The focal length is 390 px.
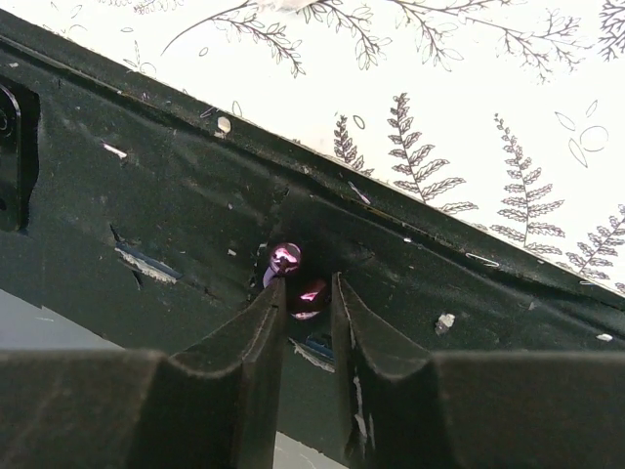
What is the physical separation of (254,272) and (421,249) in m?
0.068

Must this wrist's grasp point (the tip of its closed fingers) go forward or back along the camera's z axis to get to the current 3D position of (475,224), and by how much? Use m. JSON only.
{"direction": "back", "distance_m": 0.022}

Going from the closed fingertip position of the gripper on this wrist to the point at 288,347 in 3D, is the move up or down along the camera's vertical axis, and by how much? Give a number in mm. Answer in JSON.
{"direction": "down", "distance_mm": 28}

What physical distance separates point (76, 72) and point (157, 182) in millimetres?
52

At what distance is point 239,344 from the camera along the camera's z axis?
85mm

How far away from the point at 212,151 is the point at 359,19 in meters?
0.070

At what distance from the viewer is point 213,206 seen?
155 mm

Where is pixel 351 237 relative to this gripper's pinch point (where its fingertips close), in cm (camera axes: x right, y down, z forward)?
(1.6, -1.9, -0.5)

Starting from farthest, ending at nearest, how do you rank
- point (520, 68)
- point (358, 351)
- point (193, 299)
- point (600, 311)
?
point (193, 299)
point (600, 311)
point (520, 68)
point (358, 351)

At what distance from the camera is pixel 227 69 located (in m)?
0.129

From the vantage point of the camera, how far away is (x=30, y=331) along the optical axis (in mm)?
213

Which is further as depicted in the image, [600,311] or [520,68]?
[600,311]

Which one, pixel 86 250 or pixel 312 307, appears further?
pixel 86 250

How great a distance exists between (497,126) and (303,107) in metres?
0.061

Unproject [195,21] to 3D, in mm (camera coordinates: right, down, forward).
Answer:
(-39, -72, 126)

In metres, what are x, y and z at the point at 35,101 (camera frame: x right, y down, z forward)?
(-0.116, -0.058, 0.159)

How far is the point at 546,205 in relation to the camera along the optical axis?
11.9 cm

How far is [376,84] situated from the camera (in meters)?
0.119

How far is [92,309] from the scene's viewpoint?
0.192 meters

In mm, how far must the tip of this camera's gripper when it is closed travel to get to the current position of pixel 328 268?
11

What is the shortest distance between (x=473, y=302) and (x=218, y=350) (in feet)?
0.325

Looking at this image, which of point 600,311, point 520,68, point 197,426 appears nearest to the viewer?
point 197,426

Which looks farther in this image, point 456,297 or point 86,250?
point 86,250

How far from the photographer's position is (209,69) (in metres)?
0.131

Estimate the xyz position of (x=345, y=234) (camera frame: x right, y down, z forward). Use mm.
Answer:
(12, -1, 145)

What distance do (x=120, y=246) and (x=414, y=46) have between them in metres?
0.146

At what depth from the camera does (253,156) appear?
0.142 metres
